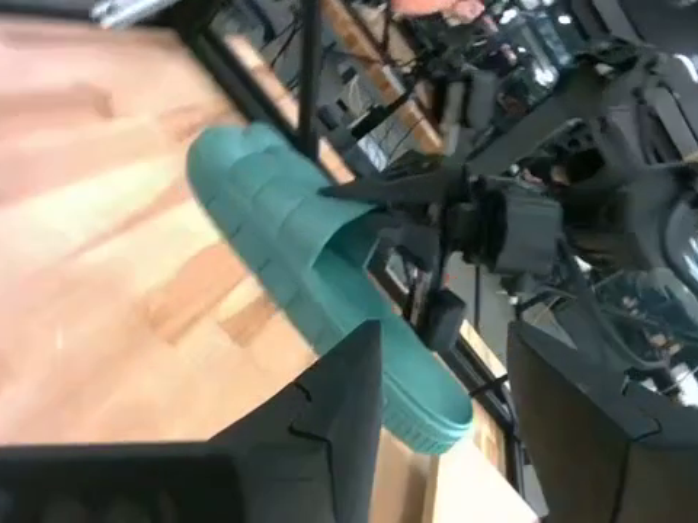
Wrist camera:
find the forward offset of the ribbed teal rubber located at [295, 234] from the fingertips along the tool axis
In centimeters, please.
Approx. 15.1 cm.
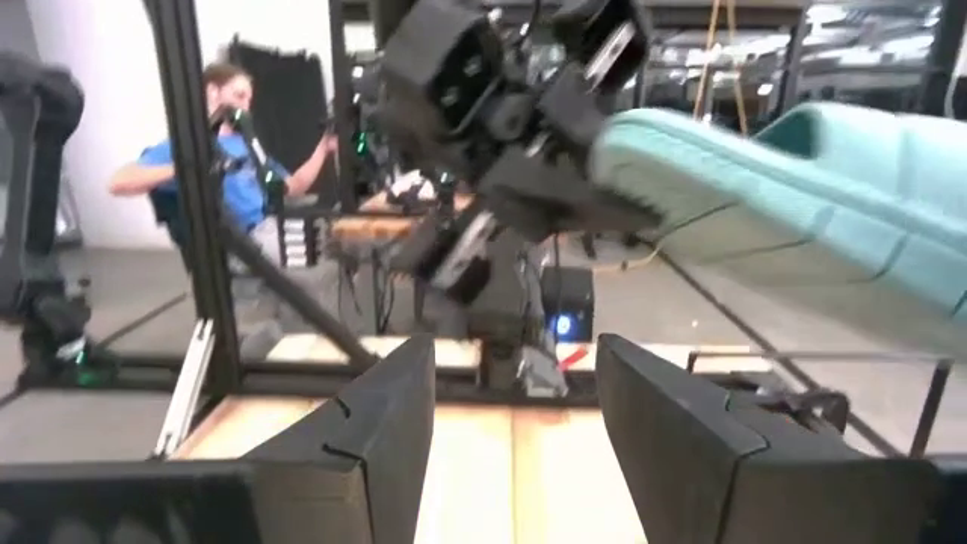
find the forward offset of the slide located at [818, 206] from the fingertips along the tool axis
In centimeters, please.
Approx. 4.7 cm.
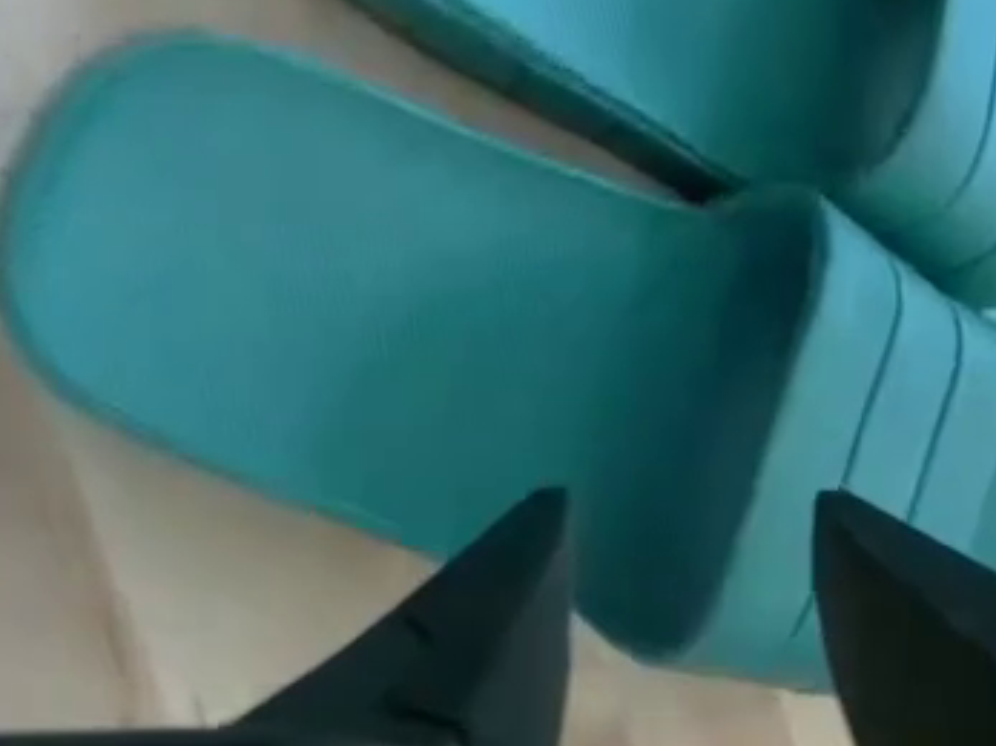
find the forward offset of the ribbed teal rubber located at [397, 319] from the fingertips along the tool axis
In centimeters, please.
Approx. 7.8 cm.
